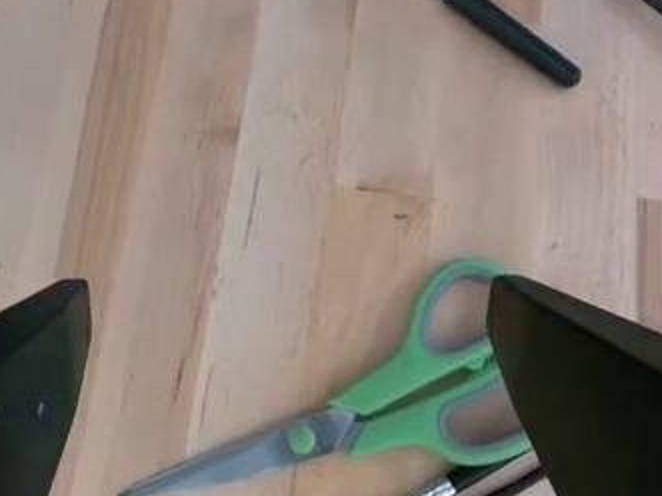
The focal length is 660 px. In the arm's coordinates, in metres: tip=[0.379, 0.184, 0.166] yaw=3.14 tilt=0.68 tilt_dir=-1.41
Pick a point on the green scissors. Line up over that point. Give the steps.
Green scissors: pixel (361, 427)
Going straight down, the gripper lands at: (326, 370)
Error right in the image ≈ 0.013 m
Error up in the image ≈ -0.022 m
Image right, in the arm's axes = (cos(yaw), sin(yaw)) = (cos(3.14), sin(3.14)) = (-1.000, 0.002)
Image up, in the arm's axes = (-sin(yaw), cos(yaw)) = (-0.002, -1.000)
Move = error right × image right + error up × image up = 0.013 × (-1.000, 0.002) + (-0.022) × (-0.002, -1.000) = (-0.013, 0.022) m
New position = tip + move = (0.379, 0.184) + (-0.013, 0.022) = (0.366, 0.206) m
Distance to move = √((-0.013)² + 0.022²) = 0.026 m
Lined up before the move (within 0.02 m)? 0.026 ≥ 0.02, so no
